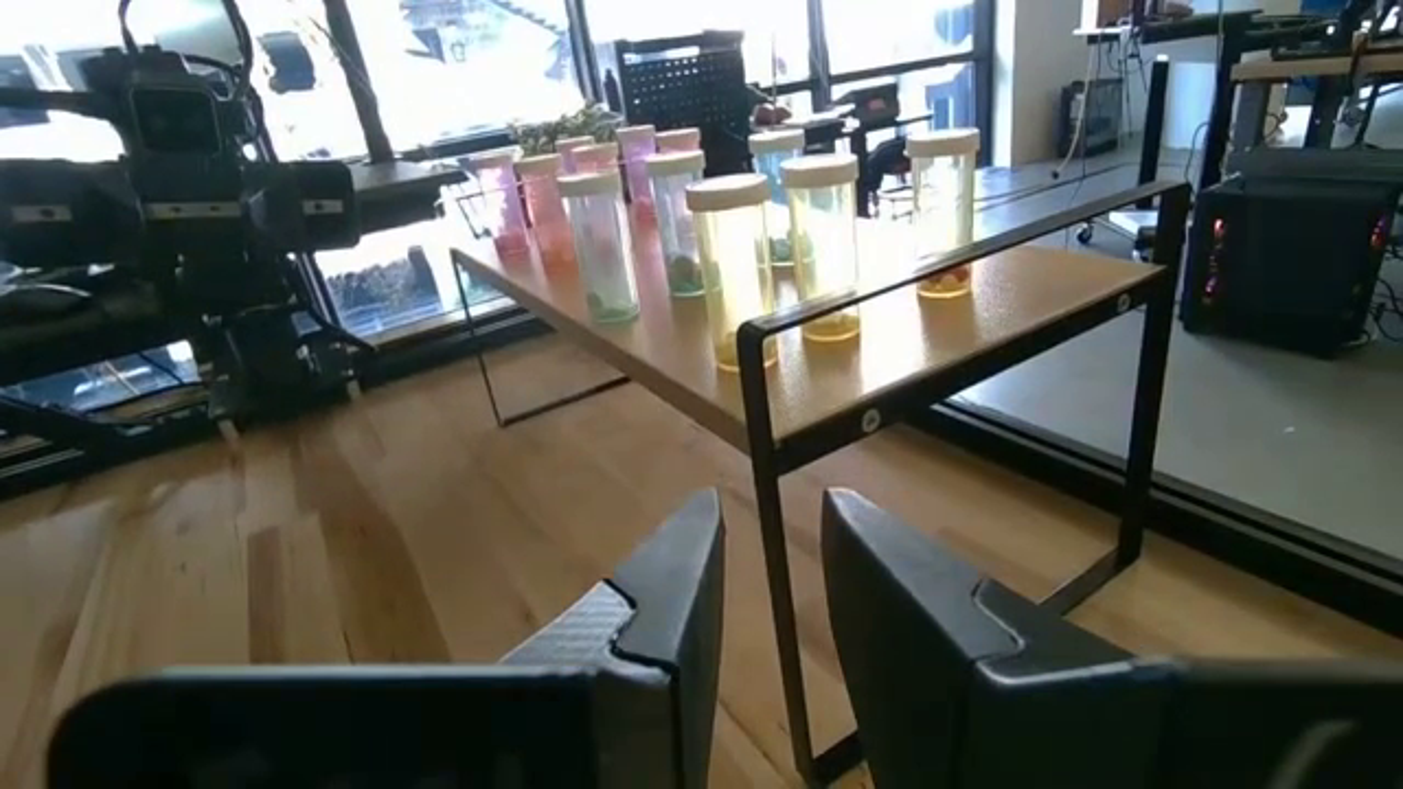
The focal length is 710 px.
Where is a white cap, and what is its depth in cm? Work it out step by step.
Position in the image: (724, 193)
Opposite edges: (686, 198), (768, 187)
Size in pixels = √((768 - 686)² + (198 - 187)²) = 83 px
True size ≈ 2.9 cm
Depth = focal length × true size / size in pixels = 710 × 2.9 / 83 = 24.8 cm
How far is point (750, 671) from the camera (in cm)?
31.7
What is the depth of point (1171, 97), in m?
3.344
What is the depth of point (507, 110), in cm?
360.2
